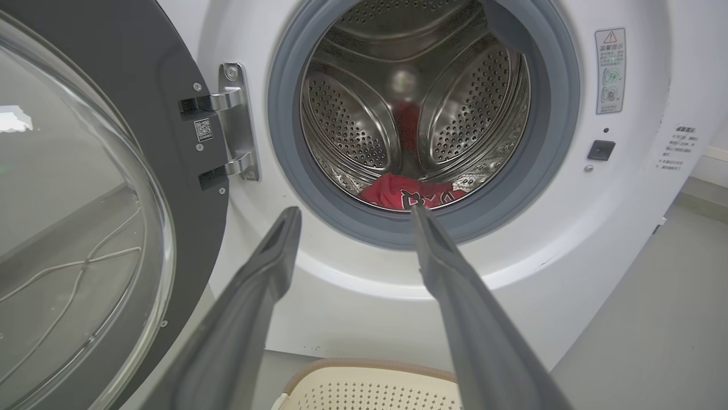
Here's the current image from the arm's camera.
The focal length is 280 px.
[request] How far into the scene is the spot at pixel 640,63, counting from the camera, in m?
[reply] I'd say 0.252 m.
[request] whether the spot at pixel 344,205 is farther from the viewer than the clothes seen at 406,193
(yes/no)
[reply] no
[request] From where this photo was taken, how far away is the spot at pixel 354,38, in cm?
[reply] Depth: 60.7 cm.
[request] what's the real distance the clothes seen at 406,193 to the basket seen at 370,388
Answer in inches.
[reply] My estimate is 12.9 in.
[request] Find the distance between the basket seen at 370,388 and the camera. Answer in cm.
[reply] It's about 43.9 cm away.
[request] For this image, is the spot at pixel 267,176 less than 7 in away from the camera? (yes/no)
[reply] no
